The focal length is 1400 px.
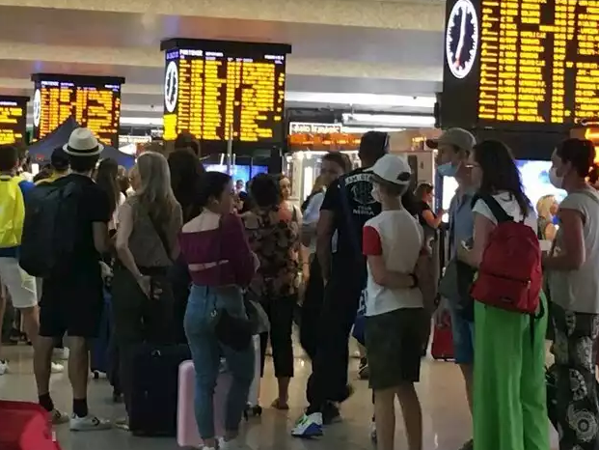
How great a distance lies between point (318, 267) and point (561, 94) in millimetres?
3898

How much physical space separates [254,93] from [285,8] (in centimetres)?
216

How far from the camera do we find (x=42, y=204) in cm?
876

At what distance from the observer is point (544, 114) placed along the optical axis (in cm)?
1298

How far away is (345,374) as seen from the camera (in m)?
9.33

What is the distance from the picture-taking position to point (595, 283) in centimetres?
755

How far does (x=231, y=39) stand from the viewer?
68.3ft

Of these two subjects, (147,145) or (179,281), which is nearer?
(179,281)

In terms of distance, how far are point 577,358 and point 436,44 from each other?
583 inches

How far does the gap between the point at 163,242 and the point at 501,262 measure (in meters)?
2.51

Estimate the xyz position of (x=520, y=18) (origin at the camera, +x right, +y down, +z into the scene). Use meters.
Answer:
(2.05, -1.91, 12.92)

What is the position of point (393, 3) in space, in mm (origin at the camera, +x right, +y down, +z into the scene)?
(1324, -3133, 19712)

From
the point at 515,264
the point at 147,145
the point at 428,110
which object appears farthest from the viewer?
the point at 428,110

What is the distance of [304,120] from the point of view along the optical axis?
4016 centimetres

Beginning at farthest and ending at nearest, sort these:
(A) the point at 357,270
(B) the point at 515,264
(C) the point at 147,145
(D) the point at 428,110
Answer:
(D) the point at 428,110
(C) the point at 147,145
(A) the point at 357,270
(B) the point at 515,264

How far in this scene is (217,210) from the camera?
7.84 m

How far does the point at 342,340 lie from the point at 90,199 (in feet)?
6.05

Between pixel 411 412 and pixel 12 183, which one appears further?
pixel 12 183

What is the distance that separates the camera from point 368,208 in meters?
8.66

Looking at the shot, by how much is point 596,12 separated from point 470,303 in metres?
6.03

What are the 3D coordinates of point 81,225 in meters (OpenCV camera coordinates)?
(-1.36, 0.00, 8.74)

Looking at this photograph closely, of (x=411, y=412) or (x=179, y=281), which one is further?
(x=179, y=281)

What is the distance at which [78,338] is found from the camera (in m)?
8.84
